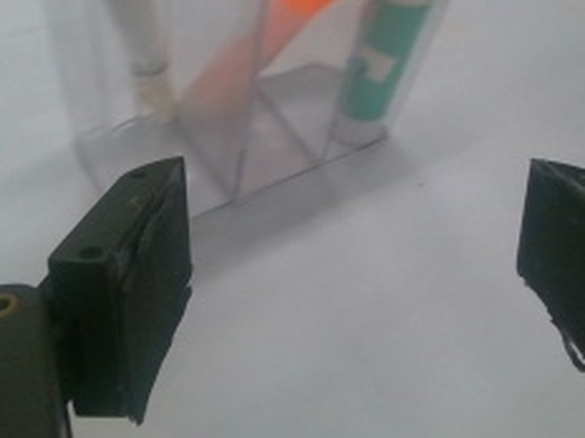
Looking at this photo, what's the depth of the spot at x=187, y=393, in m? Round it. I'd say 0.17 m.
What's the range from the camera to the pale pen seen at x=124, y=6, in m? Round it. 0.12 m, roughly.
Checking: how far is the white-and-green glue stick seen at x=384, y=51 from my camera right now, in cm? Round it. Maybe 19 cm.
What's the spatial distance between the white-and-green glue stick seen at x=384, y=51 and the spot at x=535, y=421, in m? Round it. Looks like 0.13 m.
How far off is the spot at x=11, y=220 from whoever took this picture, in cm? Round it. Approximately 19 cm.
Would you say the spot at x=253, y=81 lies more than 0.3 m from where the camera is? No.
